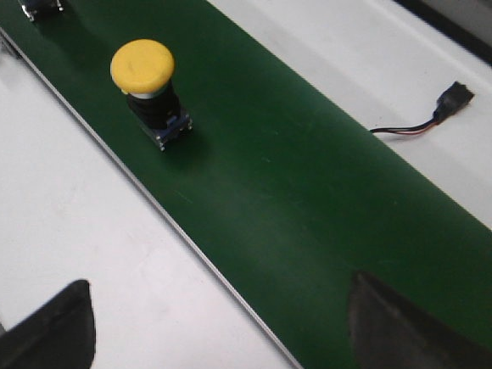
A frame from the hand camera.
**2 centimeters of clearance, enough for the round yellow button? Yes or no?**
no

